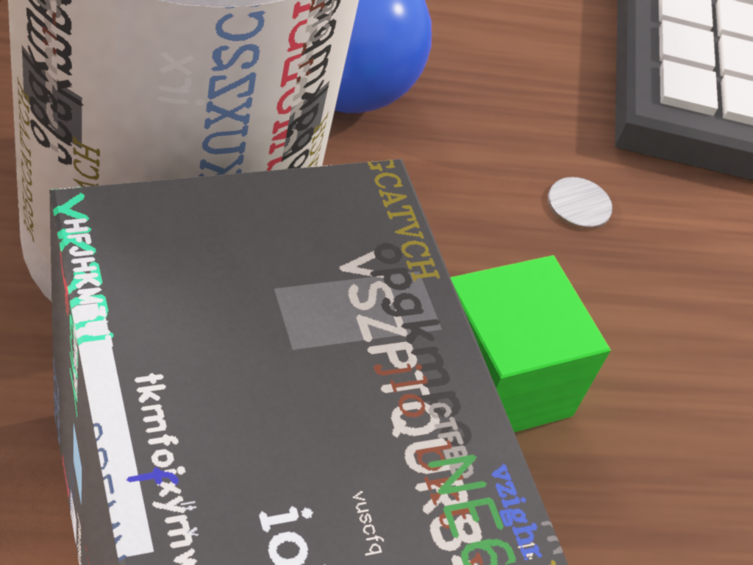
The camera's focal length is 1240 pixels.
Depth estimate for the cube at (533, 338), please. [centimetres] Tell me briefly. The estimated depth of the cube at (533, 338) from the camera is 27.8 cm.
Depth estimate for the surface at (359, 15), please. [centimetres] Tell me briefly. The estimated depth of the surface at (359, 15) from the camera is 32.1 cm.
Depth estimate for the coin at (579, 203), please. [centimetres] Tell me briefly. The estimated depth of the coin at (579, 203) from the camera is 34.6 cm.
Depth estimate for the surface at (298, 396), please. [centimetres] Tell me briefly. The estimated depth of the surface at (298, 396) from the camera is 20.1 cm.
Depth estimate for the surface at (420, 59), please. [centimetres] Tell me briefly. The estimated depth of the surface at (420, 59) from the camera is 33.5 cm.
Depth estimate for the surface at (663, 505), please. [centimetres] Tell me briefly. The estimated depth of the surface at (663, 505) from the camera is 29.1 cm.
Is the surface at (424, 427) more distant from the camera than 9 cm? yep
Distance of the surface at (66, 192) from the lens (centimetres)? Tell me briefly. The distance from the camera to the surface at (66, 192) is 21.8 cm.
